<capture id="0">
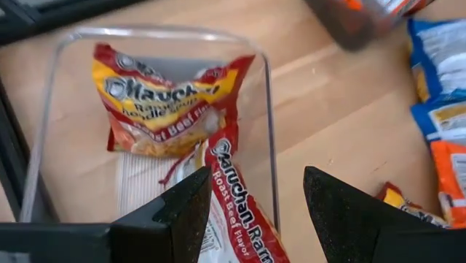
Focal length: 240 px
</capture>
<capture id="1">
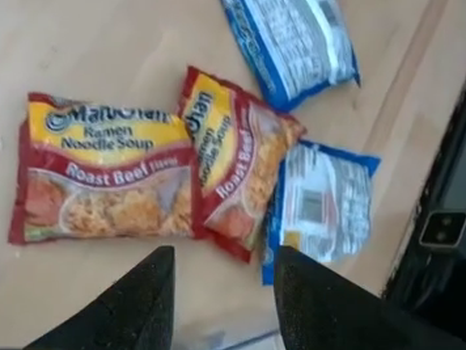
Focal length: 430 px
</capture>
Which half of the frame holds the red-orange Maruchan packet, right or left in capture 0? right
